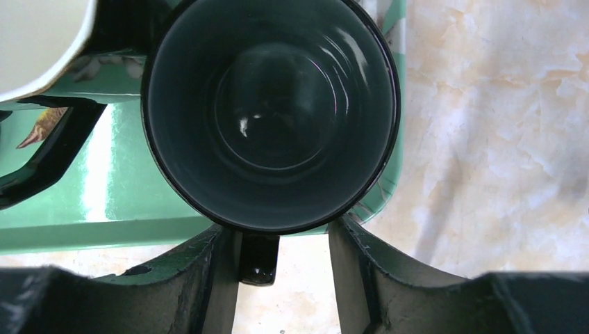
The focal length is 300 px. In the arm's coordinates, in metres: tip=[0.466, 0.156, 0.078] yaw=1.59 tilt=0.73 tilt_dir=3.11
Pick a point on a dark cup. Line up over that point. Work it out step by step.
Dark cup: pixel (271, 111)
Where the gripper would land: (285, 188)
Offset right in the picture ≈ -0.007 m
Offset up in the picture ≈ 0.047 m
Picture right, in the arm's axes = (cos(yaw), sin(yaw)) = (cos(1.59), sin(1.59)) = (-0.019, 1.000)
Picture up, in the arm's axes = (-sin(yaw), cos(yaw)) = (-1.000, -0.019)
Move = offset right × picture right + offset up × picture up = -0.007 × (-0.019, 1.000) + 0.047 × (-1.000, -0.019) = (-0.047, -0.008) m
Goal = tip + move = (0.466, 0.156) + (-0.047, -0.008) = (0.419, 0.148) m
Length of the move = √((-0.047)² + (-0.008)²) = 0.048 m
Lined up before the move (within 0.02 m)? 0.048 ≥ 0.02, so no
